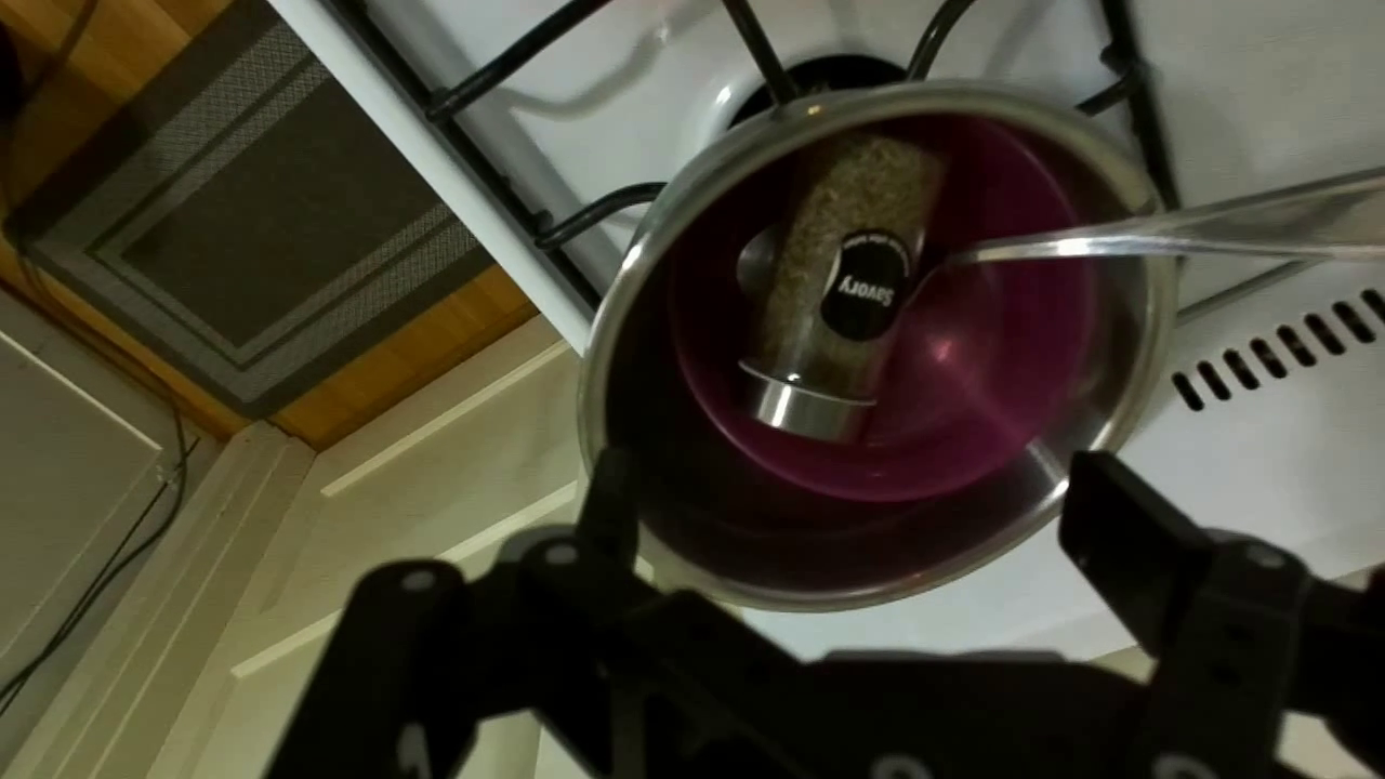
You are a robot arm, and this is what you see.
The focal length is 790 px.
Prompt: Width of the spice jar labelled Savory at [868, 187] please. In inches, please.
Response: 1.5 inches

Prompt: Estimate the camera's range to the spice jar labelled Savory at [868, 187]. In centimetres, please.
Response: 21.7 centimetres

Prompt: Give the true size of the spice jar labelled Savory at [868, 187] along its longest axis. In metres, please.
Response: 0.085 metres

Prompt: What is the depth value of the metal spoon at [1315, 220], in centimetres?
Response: 18.5 centimetres

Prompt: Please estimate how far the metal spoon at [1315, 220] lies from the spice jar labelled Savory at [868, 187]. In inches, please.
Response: 4.1 inches

